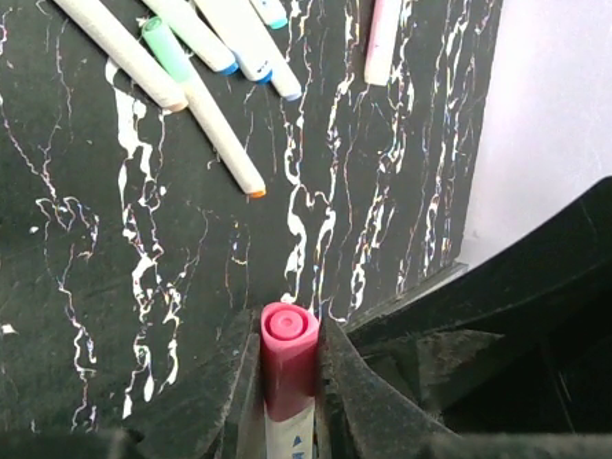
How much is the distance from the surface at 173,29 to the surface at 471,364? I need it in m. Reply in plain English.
Straight line: 0.20 meters.

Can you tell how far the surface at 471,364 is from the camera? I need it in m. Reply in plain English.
About 0.17 meters.

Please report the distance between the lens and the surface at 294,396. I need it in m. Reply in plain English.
About 0.13 meters from the camera.

